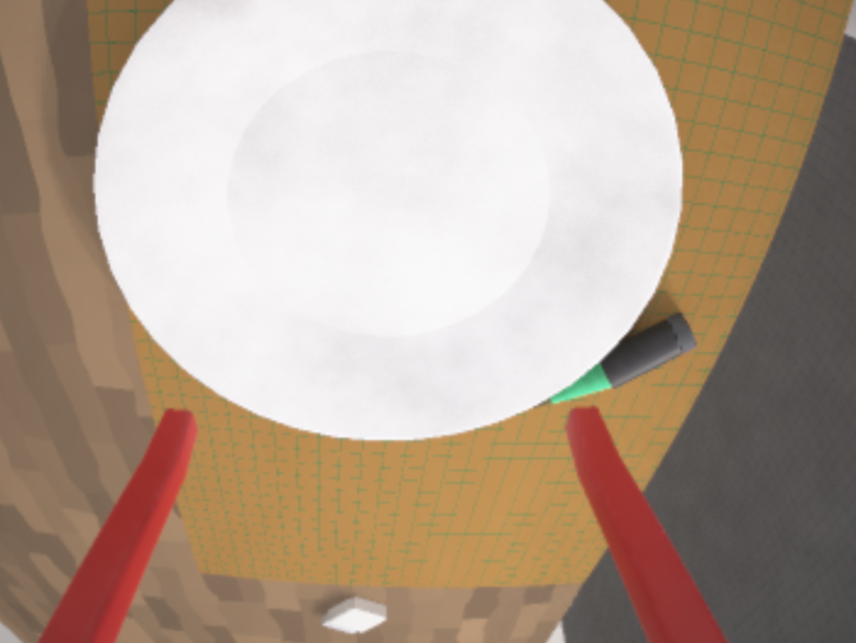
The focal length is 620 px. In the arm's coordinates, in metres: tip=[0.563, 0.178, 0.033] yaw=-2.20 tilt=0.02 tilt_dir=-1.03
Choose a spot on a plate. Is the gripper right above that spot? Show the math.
Plate: at (387, 179)
Going straight down, the gripper lands at: (381, 222)
Gap right in the image ≈ 0.002 m
Gap up in the image ≈ 0.019 m
Image right, in the arm's axes = (cos(yaw), sin(yaw)) = (cos(-2.20), sin(-2.20)) = (-0.589, -0.808)
Image up, in the arm's axes = (-sin(yaw), cos(yaw)) = (0.808, -0.589)
Move = gap right × image right + gap up × image up = 0.002 × (-0.589, -0.808) + 0.019 × (0.808, -0.589) = (0.014, -0.013) m
Target = tip + move = (0.563, 0.178) + (0.014, -0.013) = (0.577, 0.165) m
Length of the move = √(0.014² + (-0.013)²) = 0.019 m
Lined up (within 0.02 m)? 0.019 < 0.02, so yes
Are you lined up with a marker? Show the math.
Marker: at (632, 358)
Going straight down, the gripper lands at: (381, 222)
Gap right in the image ≈ 0.114 m
Gap up in the image ≈ -0.065 m
Image right, in the arm's axes = (cos(yaw), sin(yaw)) = (cos(-2.20), sin(-2.20)) = (-0.589, -0.808)
Image up, in the arm's axes = (-sin(yaw), cos(yaw)) = (0.808, -0.589)
Move = gap right × image right + gap up × image up = 0.114 × (-0.589, -0.808) + (-0.065) × (0.808, -0.589) = (-0.120, -0.054) m
Target = tip + move = (0.563, 0.178) + (-0.120, -0.054) = (0.443, 0.124) m
Length of the move = √((-0.120)² + (-0.054)²) = 0.132 m
Lined up (within 0.02 m)? 0.132 ≥ 0.02, so no
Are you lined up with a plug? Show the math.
Plug: at (355, 614)
Going straight down, the gripper lands at: (381, 222)
Gap right in the image ≈ -0.028 m
Gap up in the image ≈ -0.334 m
Image right, in the arm's axes = (cos(yaw), sin(yaw)) = (cos(-2.20), sin(-2.20)) = (-0.589, -0.808)
Image up, in the arm's axes = (-sin(yaw), cos(yaw)) = (0.808, -0.589)
Move = gap right × image right + gap up × image up = -0.028 × (-0.589, -0.808) + (-0.334) × (0.808, -0.589) = (-0.253, 0.219) m
Target = tip + move = (0.563, 0.178) + (-0.253, 0.219) = (0.310, 0.397) m
Length of the move = √((-0.253)² + 0.219²) = 0.335 m
Lined up (within 0.02 m)? 0.335 ≥ 0.02, so no
